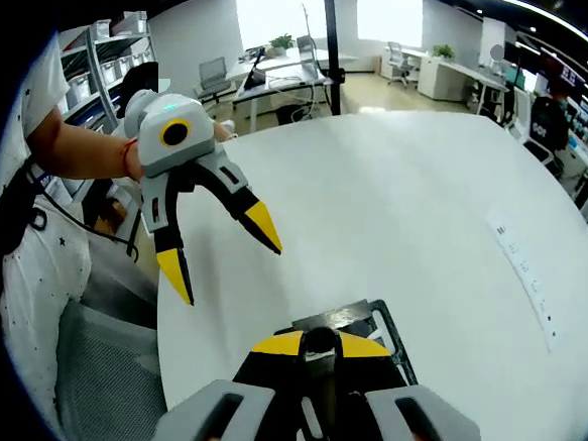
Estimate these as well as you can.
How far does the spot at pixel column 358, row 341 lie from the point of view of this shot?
Somewhere near 0.3 feet.

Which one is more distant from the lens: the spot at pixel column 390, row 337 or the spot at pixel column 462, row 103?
It would be the spot at pixel column 462, row 103.

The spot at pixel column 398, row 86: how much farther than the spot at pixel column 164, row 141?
Around 8.8 feet, I think.

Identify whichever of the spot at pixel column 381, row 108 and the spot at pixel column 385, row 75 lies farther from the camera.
I think the spot at pixel column 385, row 75.

